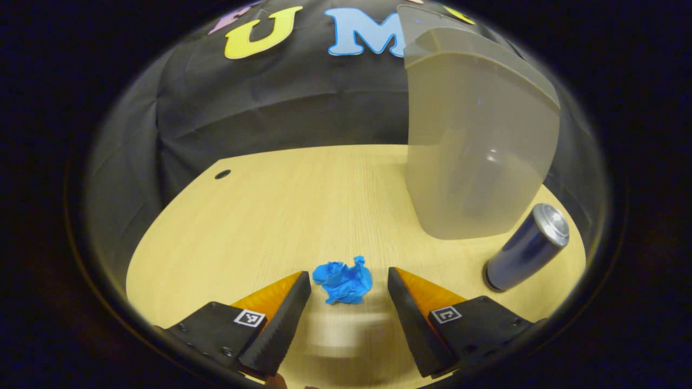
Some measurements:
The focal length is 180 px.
does point x=261, y=219 sit closer to the lens than point x=446, y=294 does
A. Yes
B. No
B
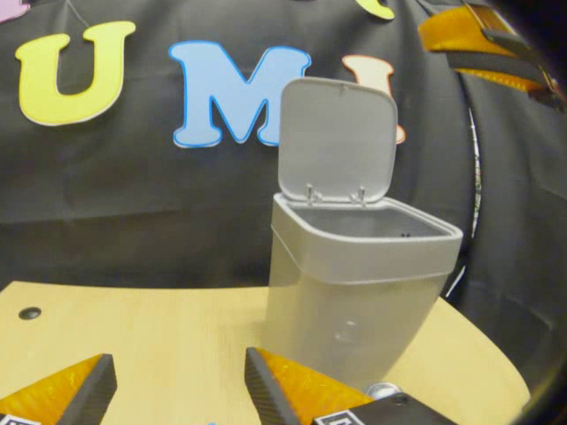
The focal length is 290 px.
does point x=286, y=422 sit closer to the lens than point x=96, y=170 does
A. Yes
B. No
A
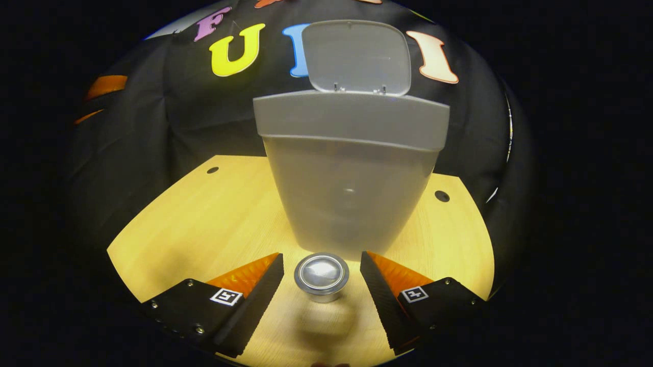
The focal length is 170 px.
does point x=444, y=163 sit closer to the lens than point x=287, y=255 does
A. Yes
B. No
B
